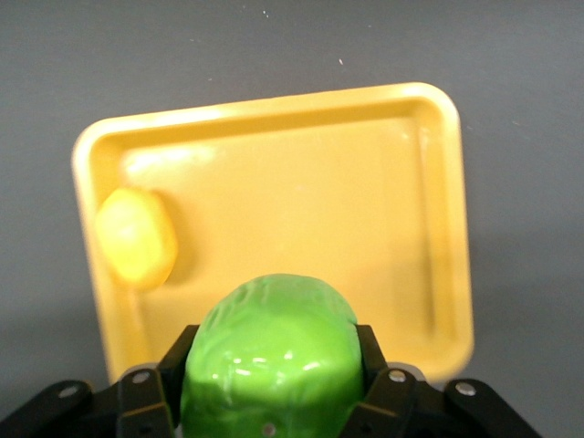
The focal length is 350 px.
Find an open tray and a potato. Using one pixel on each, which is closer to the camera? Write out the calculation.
Open tray: pixel (438, 210), depth ~ 32.0 cm
Potato: pixel (137, 237), depth ~ 28.7 cm
Comparison: 28.7 < 32.0
Closer to the camera: potato
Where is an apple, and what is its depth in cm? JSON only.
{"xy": [269, 360], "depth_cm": 11.3}
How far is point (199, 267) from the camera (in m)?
0.339
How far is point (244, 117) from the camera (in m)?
0.301
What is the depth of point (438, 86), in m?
0.324
